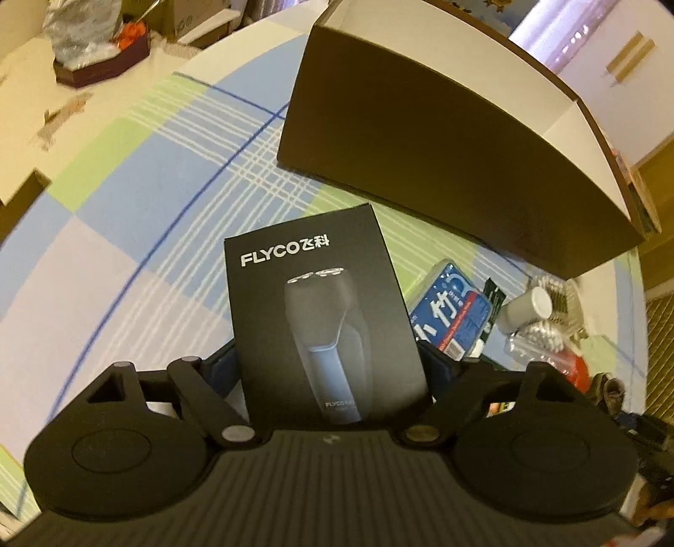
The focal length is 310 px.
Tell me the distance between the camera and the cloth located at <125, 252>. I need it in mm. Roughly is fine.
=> It's about 171 millimeters away.
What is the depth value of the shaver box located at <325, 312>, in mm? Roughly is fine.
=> I'd estimate 121 millimeters.
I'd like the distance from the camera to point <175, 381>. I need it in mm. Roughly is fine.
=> Approximately 80 millimeters.
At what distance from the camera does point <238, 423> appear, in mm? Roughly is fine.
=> I'd estimate 64 millimeters.
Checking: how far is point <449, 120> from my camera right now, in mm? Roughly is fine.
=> Approximately 163 millimeters.
